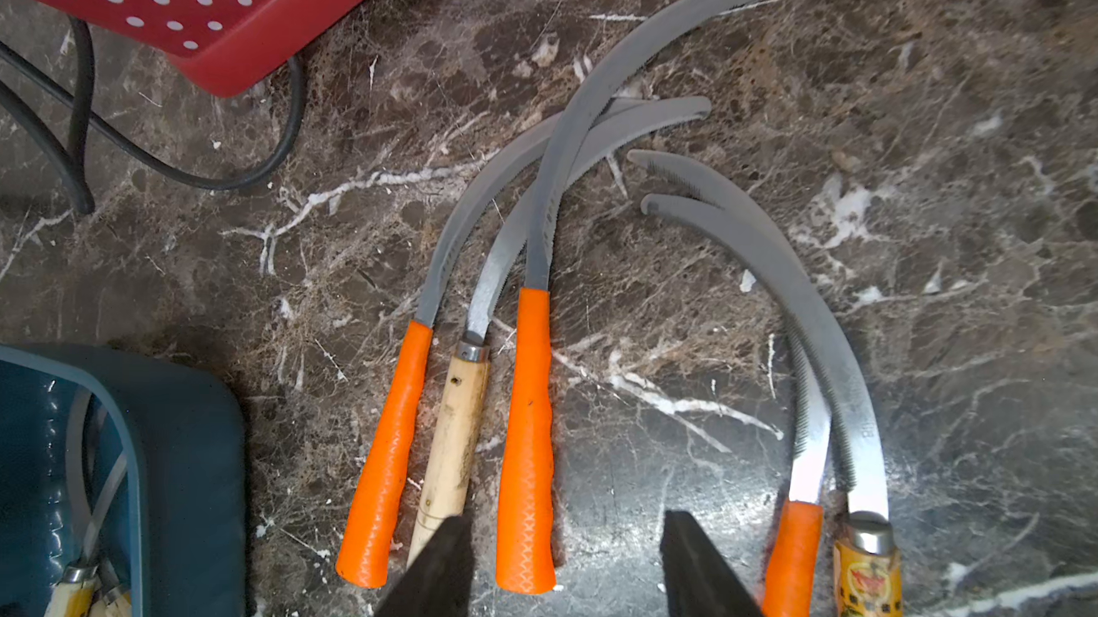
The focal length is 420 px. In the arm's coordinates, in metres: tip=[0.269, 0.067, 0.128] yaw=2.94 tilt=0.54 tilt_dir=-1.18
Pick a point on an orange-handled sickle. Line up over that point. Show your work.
Orange-handled sickle: at (363, 560)
Going straight down, the gripper lands at: (646, 401)
Gap right in the picture ~ -0.156 m
Gap up in the picture ~ -0.094 m
Picture right, in the arm's axes = (cos(yaw), sin(yaw)) = (cos(2.94), sin(2.94)) = (-0.980, 0.200)
Picture up, in the arm's axes = (-sin(yaw), cos(yaw)) = (-0.200, -0.980)
Move = gap right * picture right + gap up * picture up = -0.156 * (-0.980, 0.200) + (-0.094) * (-0.200, -0.980) = (0.172, 0.061) m
New position = tip + move = (0.269, 0.067) + (0.172, 0.061) = (0.441, 0.128) m
Length of the move = sqrt(0.172**2 + 0.061**2) = 0.182 m
Already lined up (within 0.02 m)? 0.182 >= 0.02, so no
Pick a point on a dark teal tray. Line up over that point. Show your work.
Dark teal tray: at (175, 531)
Going straight down, the gripper lands at: (646, 401)
Gap right in the picture ~ -0.251 m
Gap up in the picture ~ -0.077 m
Picture right, in the arm's axes = (cos(yaw), sin(yaw)) = (cos(2.94), sin(2.94)) = (-0.980, 0.200)
Picture up, in the arm's axes = (-sin(yaw), cos(yaw)) = (-0.200, -0.980)
Move = gap right * picture right + gap up * picture up = -0.251 * (-0.980, 0.200) + (-0.077) * (-0.200, -0.980) = (0.261, 0.025) m
New position = tip + move = (0.269, 0.067) + (0.261, 0.025) = (0.530, 0.092) m
Length of the move = sqrt(0.261**2 + 0.025**2) = 0.262 m
Already lined up (within 0.02 m)? 0.262 >= 0.02, so no
